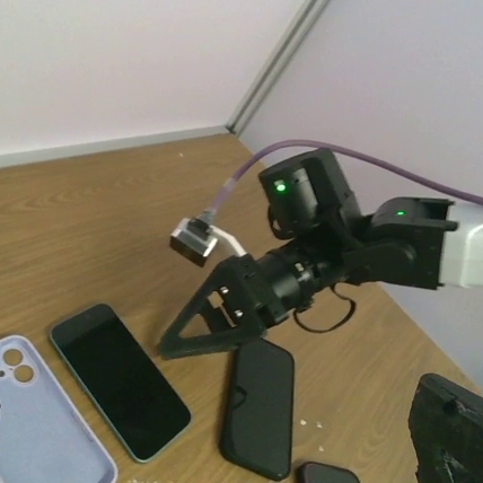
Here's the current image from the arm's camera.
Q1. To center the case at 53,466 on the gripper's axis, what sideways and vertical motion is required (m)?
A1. In the gripper's frame, pointing the fingers straight at the case at 53,466 calls for a shift of 0.111 meters left and 0.224 meters down.

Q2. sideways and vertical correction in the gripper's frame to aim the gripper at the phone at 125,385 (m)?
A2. The gripper should go 0.067 meters left and 0.216 meters down.

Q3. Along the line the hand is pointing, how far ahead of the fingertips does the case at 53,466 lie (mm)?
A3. Approximately 159 millimeters.

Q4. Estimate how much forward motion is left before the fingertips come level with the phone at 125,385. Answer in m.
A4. Around 0.238 meters to go.

